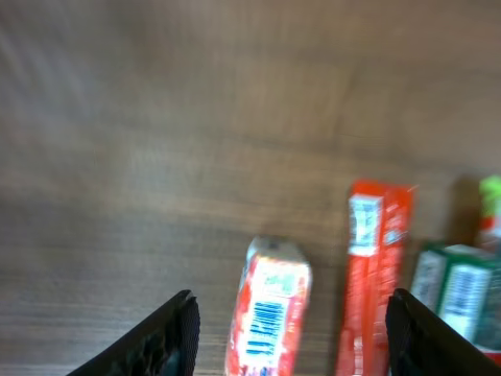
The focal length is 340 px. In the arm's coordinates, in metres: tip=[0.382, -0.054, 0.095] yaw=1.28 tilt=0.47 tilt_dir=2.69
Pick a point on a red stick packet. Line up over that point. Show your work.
Red stick packet: at (381, 202)
Spot straight below the gripper: (283, 268)
Error right in the picture ≈ 0.058 m
Error up in the picture ≈ 0.028 m
Picture right, in the arm's axes = (cos(yaw), sin(yaw)) = (cos(1.28), sin(1.28)) = (0.287, 0.958)
Picture up, in the arm's axes = (-sin(yaw), cos(yaw)) = (-0.958, 0.287)
Move = error right × picture right + error up × picture up = 0.058 × (0.287, 0.958) + 0.028 × (-0.958, 0.287) = (-0.010, 0.064) m
New position = tip + move = (0.382, -0.054) + (-0.010, 0.064) = (0.372, 0.010) m
Distance to move = √((-0.010)² + 0.064²) = 0.065 m
Lined up before the move (within 0.02 m)? 0.065 ≥ 0.02, so no
